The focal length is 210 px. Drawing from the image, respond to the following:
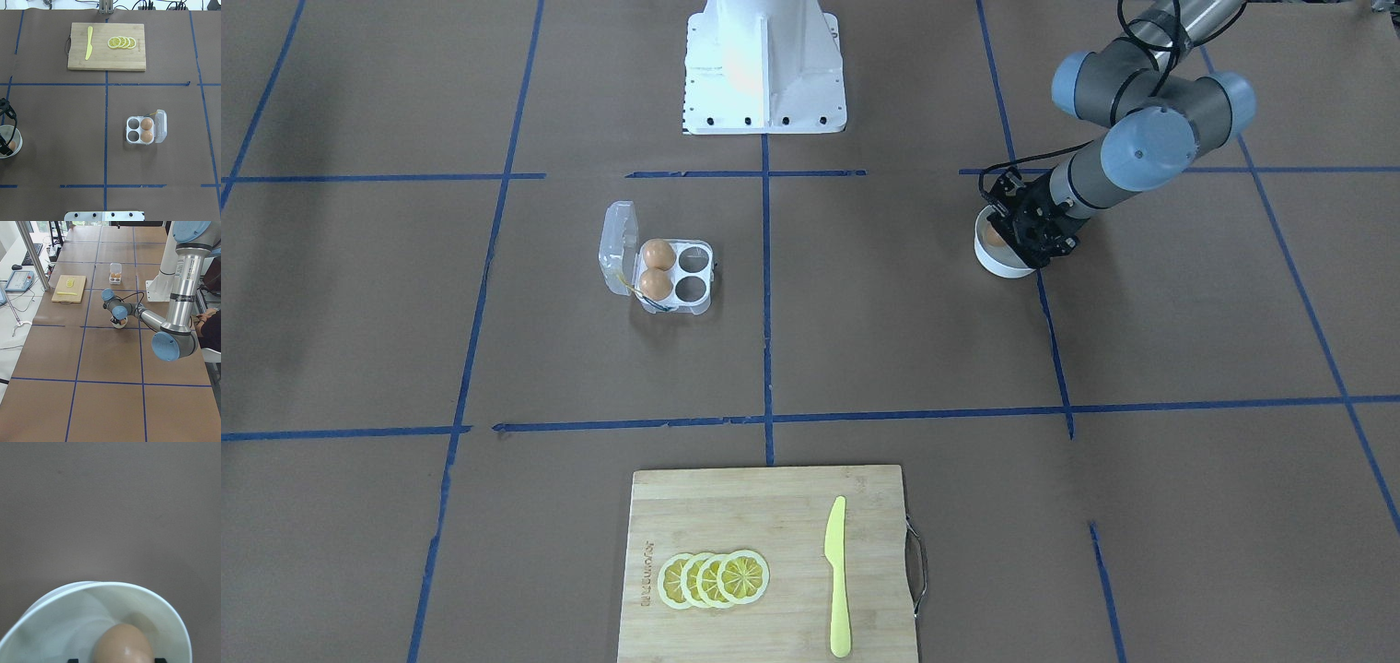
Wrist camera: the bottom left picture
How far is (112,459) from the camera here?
0.152m

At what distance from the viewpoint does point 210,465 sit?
0.600 ft

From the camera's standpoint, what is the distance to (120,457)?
0.154 meters

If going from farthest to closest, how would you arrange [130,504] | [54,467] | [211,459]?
[211,459] > [130,504] > [54,467]

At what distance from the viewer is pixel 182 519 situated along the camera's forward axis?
18.0 centimetres

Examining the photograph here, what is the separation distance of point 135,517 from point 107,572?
47 mm

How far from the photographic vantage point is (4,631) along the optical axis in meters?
0.142

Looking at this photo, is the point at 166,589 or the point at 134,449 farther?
the point at 166,589

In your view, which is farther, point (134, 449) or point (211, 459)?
point (211, 459)

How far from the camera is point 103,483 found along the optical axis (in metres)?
0.152

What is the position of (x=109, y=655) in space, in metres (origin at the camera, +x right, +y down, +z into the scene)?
(0.000, 0.070, 0.145)

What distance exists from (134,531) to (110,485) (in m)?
0.039

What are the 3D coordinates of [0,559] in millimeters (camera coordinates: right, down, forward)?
(-71, 5, 135)

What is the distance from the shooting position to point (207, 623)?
0.675ft

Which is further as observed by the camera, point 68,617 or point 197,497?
point 197,497

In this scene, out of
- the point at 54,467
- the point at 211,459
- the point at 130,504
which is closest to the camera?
the point at 54,467

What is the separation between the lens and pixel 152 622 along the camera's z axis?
17.5 cm

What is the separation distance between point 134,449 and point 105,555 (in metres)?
0.080

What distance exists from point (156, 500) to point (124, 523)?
3.2 centimetres

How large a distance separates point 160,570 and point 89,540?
6.5 cm

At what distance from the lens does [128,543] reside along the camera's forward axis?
16.6 cm

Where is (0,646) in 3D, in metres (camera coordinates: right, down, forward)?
(-0.073, 0.063, 0.139)

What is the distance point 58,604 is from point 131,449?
4.86 inches
